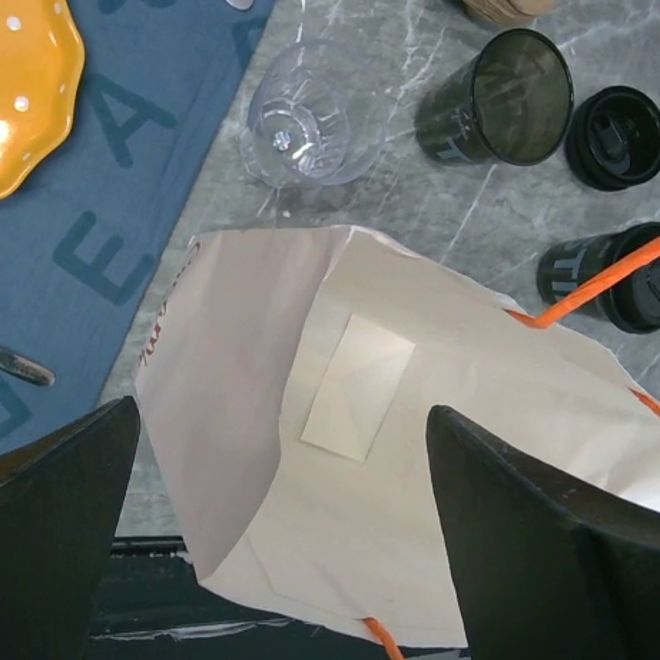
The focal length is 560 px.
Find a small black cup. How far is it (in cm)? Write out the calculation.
Position in the image: (617, 132)
Edges: (600, 92), (630, 184)
Span in pixels = √((630 − 600)² + (184 − 92)²) = 97 px
Real span ≈ 8.5 cm
Distance = focal length × real span ÷ span in pixels = 560 × 8.5 ÷ 97 = 49.1 cm
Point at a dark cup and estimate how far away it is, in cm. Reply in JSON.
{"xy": [503, 108], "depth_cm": 44.1}
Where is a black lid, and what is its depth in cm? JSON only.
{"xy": [656, 294], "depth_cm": 43.1}
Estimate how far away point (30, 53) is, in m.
0.341
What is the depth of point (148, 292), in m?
0.397
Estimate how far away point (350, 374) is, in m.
0.464
